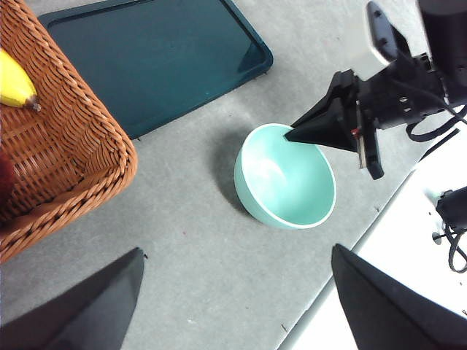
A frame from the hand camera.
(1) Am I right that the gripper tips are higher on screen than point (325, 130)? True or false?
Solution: False.
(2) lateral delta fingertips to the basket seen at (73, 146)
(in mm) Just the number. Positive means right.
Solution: -151
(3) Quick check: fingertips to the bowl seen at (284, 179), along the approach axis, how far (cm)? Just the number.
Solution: 27.6
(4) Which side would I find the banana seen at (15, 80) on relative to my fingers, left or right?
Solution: left
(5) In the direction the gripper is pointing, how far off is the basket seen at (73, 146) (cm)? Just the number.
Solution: 18.6
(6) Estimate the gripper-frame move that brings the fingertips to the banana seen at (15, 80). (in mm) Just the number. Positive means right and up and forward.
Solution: (-183, 49, 175)
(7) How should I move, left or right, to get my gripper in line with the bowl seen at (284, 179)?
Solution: right
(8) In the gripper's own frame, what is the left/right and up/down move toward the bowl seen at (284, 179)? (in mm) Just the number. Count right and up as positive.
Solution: (56, -77)
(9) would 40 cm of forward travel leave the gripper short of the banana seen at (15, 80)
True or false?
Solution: False.
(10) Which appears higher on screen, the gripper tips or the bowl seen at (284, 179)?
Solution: The bowl seen at (284, 179).
